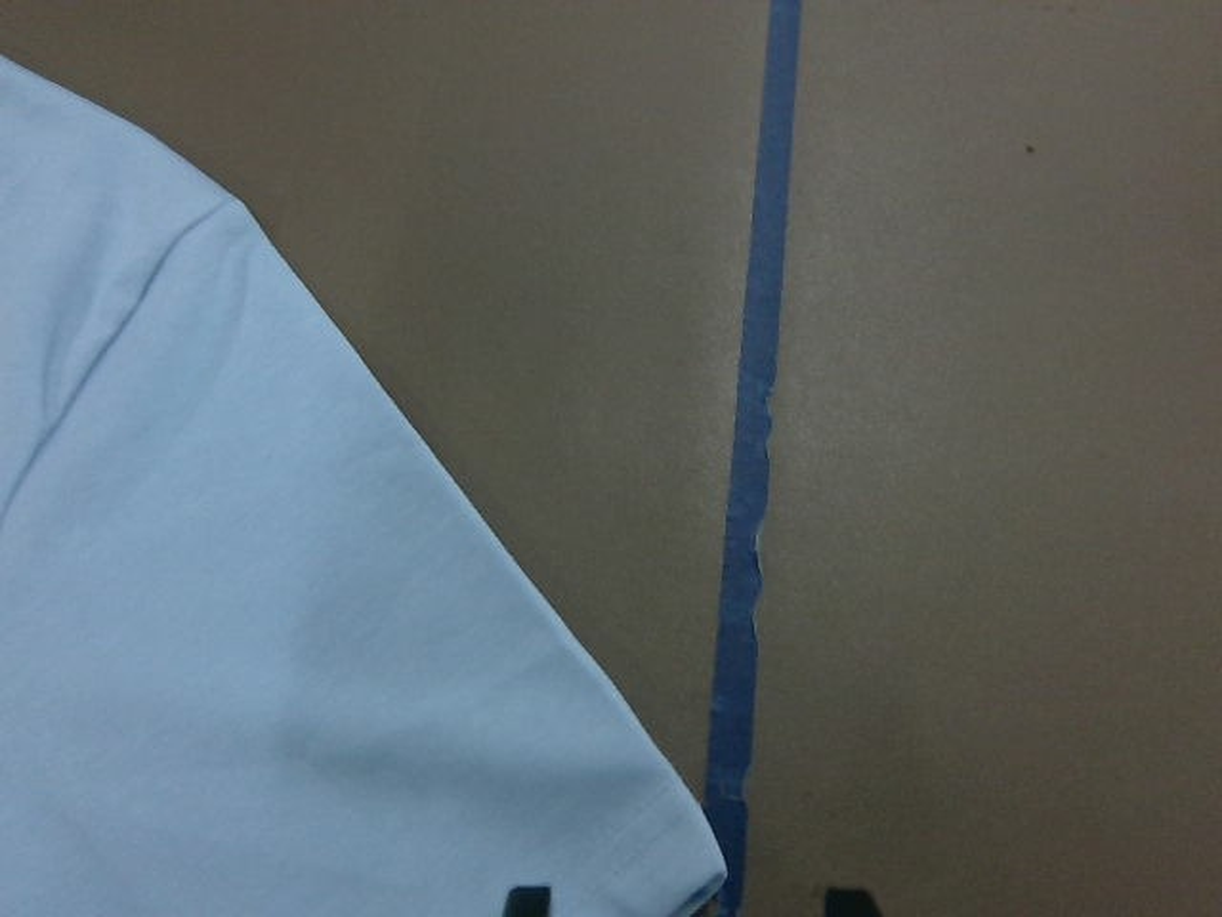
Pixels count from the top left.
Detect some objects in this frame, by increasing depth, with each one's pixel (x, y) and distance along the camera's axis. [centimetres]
blue tape strip: [732, 715], 20.8 cm
light blue cloth: [262, 652], 21.8 cm

